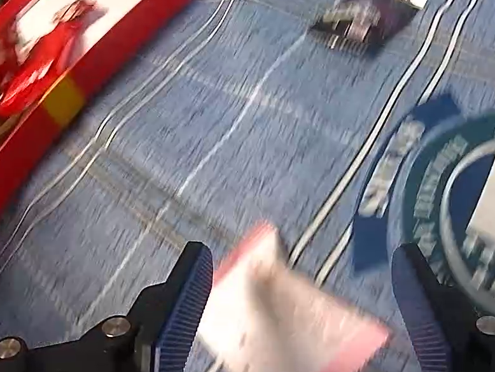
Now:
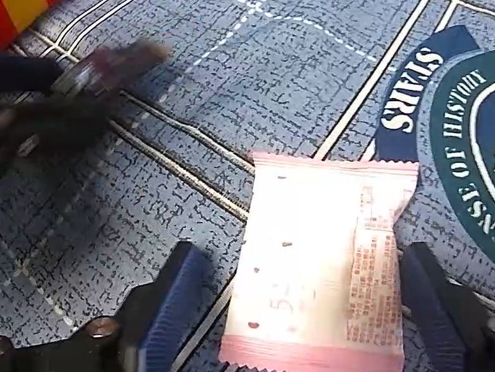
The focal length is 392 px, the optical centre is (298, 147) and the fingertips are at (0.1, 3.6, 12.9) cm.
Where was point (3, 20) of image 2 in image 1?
[47, 121]
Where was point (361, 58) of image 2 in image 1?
[345, 144]
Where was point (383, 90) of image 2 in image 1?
[363, 176]
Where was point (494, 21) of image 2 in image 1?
[482, 83]
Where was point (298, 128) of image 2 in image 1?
[285, 220]
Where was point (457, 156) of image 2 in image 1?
[425, 236]
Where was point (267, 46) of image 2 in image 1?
[263, 139]
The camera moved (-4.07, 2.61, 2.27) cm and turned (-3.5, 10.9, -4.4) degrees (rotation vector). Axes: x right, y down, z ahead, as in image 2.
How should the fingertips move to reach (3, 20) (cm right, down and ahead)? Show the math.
Match in image 1: (47, 121)
Lens distortion: too large to triangulate
Estimated depth ≈ 16.1 cm
Right of the camera ≈ -16.1 cm
Down from the camera ≈ -6.9 cm
Offset = (right, down, depth) − fingertips = (-16.1, -6.9, 16.1) − (0.1, 3.6, 12.9) = (-16.2, -10.5, 3.2) cm
Between the fingers? no
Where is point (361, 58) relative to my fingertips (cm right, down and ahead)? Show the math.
Match in image 1: (345, 144)
Lens distortion: small
Corrected for the turn = (345, 144) rotated by (3.5, -10.9, 4.4) degrees = (271, 121)
Disparity in x = 271 − 361 = -90 px
Pixels from centre = 271 − 298 = -27 px
Depth = (focal length × move right − pixels from centre × move ahead) ÷ disparity = (392 × (-4.07) − (-27) × 2.27) ÷ (-90) = (-1595.44 − (-61.29)) ÷ (-90) = -1534.15 ÷ (-90) = 17.0 cm
Right of the camera = (x − centre x) × depth ÷ focal length = (361 − 298) × 17.0 ÷ 392 = 2.7 cm
Down from the camera = (y − centre y) × depth ÷ focal length = (58 − 147) × 17.0 ÷ 392 = -3.9 cm
Offset = (right, down, depth) − fingertips = (2.7, -3.9, 17.0) − (0.1, 3.6, 12.9) = (2.6, -7.5, 4.1) cm
Between the fingers? no
